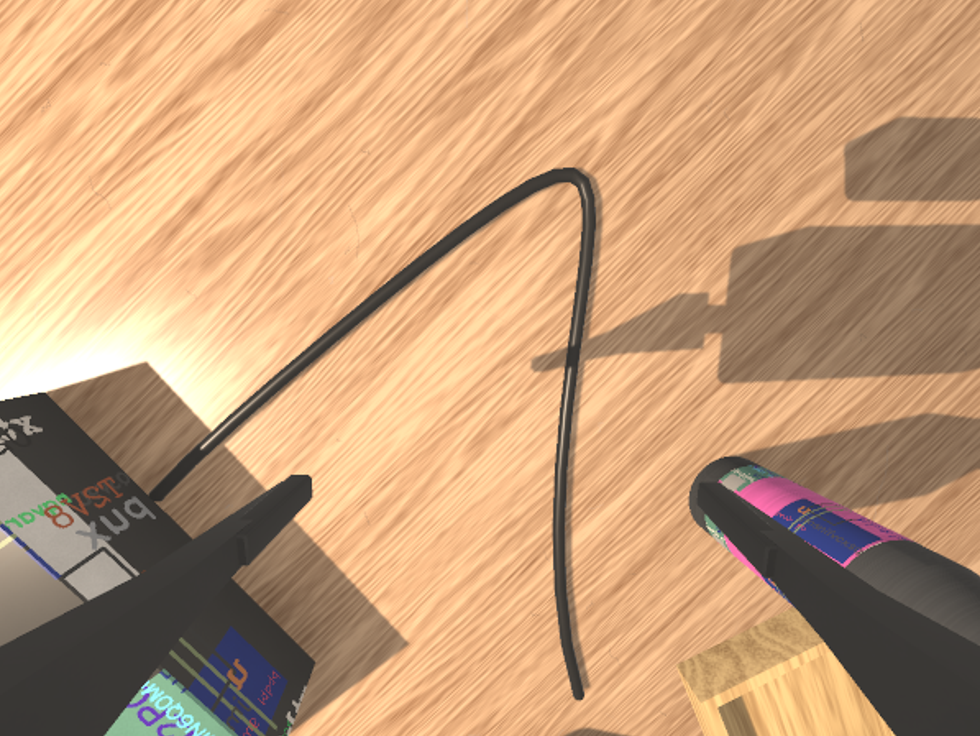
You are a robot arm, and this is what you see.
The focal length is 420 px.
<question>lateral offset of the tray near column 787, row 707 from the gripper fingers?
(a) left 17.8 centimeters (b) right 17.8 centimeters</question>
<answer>b</answer>
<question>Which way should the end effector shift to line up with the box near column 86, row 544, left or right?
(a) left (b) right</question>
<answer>a</answer>
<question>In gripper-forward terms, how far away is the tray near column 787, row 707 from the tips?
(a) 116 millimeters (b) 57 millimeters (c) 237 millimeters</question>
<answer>a</answer>
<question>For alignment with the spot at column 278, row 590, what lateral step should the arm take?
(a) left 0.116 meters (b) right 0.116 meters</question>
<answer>a</answer>
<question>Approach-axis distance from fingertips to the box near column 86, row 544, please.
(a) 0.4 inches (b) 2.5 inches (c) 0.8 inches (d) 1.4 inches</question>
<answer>d</answer>
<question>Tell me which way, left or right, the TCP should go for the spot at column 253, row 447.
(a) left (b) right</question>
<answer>a</answer>
